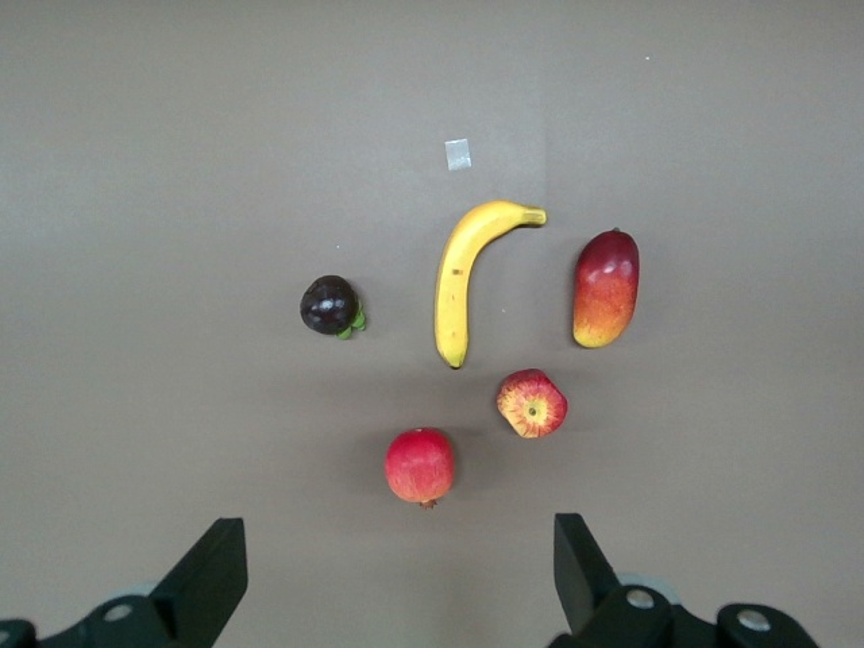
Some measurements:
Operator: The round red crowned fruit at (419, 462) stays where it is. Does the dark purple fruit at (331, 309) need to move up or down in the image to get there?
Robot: Down.
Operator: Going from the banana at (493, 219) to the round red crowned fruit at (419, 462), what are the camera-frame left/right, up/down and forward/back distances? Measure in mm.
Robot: Left by 75 millimeters / down by 249 millimeters / forward by 16 millimeters.
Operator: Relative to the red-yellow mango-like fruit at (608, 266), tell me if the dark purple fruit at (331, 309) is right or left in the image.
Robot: Left.
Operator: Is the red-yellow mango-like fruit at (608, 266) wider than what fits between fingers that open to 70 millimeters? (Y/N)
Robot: N.
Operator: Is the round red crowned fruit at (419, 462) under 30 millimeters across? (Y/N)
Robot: N.
